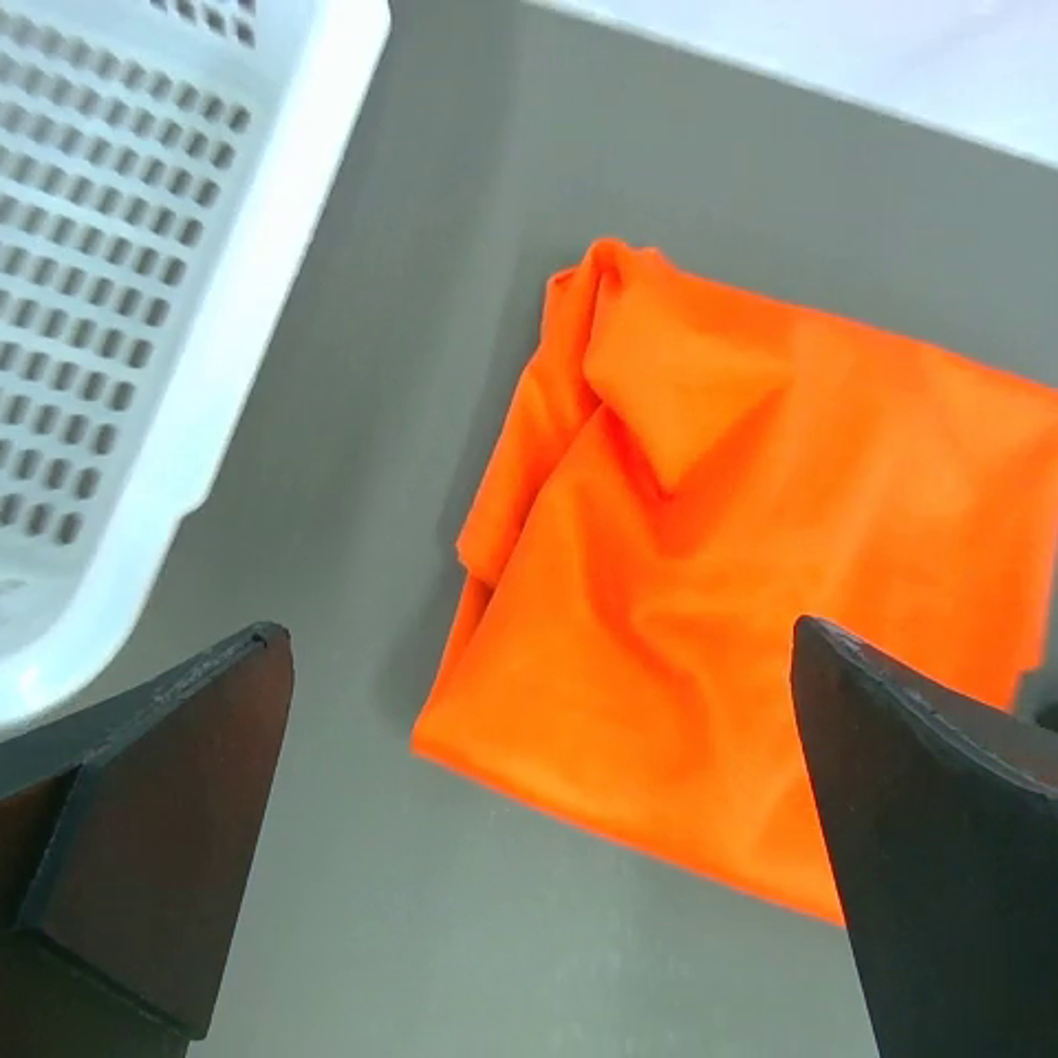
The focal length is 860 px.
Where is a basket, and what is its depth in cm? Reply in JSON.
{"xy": [71, 199], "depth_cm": 29.8}
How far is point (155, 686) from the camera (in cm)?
11.1
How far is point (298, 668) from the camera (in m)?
0.297
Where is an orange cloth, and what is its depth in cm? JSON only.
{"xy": [724, 463], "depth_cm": 29.4}
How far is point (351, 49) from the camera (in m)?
0.219
